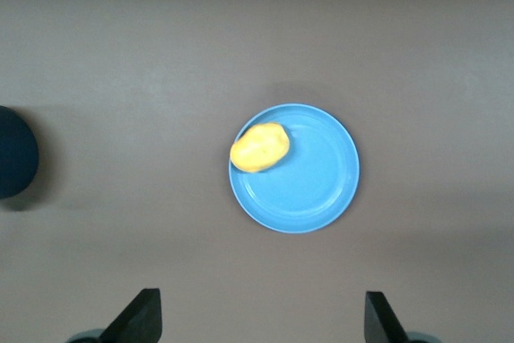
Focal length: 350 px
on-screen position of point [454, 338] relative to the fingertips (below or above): below
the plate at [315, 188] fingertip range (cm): 39
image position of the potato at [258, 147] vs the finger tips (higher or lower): higher
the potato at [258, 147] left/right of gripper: left
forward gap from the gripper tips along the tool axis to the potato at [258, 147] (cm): 35
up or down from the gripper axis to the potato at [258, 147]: up
